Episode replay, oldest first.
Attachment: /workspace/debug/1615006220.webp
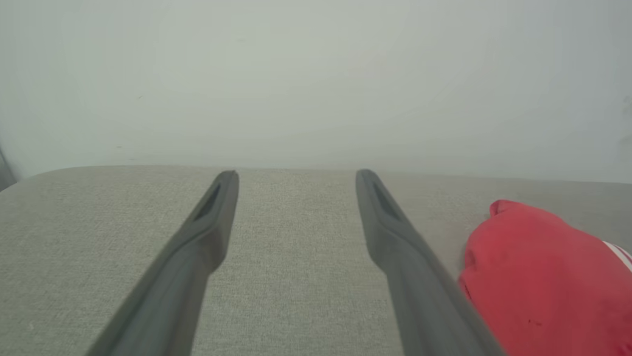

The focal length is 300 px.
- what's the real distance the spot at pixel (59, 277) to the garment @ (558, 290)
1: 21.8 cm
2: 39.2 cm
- 2
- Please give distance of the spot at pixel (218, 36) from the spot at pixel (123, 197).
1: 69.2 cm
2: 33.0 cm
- 2
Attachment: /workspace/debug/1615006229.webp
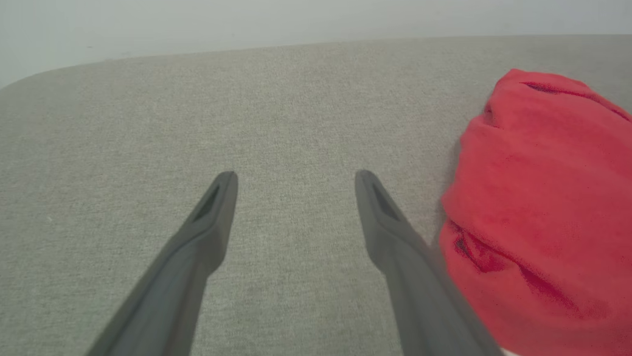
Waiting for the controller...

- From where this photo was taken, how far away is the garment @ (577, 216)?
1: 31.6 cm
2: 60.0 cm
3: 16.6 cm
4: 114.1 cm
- 3
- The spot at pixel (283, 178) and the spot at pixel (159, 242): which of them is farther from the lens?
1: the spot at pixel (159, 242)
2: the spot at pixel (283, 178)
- 2
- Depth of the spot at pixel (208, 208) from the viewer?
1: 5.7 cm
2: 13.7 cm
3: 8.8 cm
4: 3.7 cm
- 3
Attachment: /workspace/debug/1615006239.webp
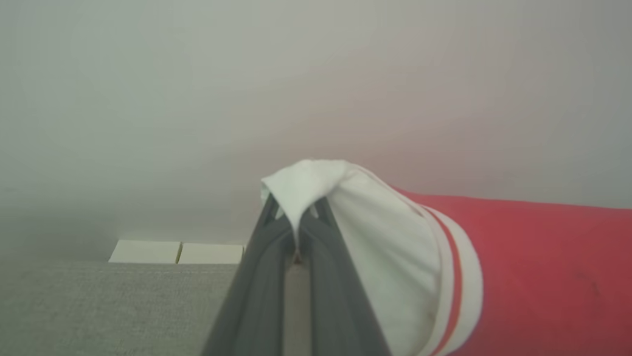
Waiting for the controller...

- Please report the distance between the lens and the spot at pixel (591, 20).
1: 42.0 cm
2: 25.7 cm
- 2
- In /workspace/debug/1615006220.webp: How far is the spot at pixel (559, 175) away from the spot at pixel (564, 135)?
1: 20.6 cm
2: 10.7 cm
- 2
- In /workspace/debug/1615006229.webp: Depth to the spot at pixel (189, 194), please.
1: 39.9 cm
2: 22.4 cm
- 2
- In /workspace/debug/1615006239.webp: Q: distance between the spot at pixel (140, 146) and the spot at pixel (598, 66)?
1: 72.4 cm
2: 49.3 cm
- 2
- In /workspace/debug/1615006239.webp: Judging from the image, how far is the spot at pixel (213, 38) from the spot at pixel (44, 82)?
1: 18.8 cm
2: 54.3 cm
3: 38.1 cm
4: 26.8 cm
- 1
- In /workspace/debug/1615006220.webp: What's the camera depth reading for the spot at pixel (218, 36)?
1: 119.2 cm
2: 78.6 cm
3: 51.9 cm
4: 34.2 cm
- 3
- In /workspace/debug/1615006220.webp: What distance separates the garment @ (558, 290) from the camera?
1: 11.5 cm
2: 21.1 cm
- 2
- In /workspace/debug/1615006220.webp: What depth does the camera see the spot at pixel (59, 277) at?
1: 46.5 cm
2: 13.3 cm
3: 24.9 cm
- 3
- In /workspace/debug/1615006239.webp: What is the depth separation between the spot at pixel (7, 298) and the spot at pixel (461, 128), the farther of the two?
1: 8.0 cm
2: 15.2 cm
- 2
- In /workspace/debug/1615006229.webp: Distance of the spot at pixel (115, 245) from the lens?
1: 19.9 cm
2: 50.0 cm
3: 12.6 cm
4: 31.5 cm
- 1
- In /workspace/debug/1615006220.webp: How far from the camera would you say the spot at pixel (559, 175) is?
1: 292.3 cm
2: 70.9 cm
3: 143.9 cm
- 2
